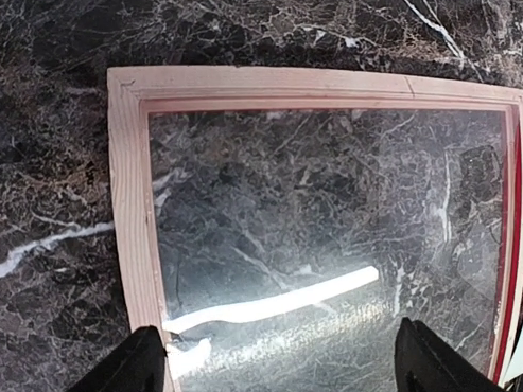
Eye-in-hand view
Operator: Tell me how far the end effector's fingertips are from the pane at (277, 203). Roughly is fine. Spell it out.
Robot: Eleven centimetres
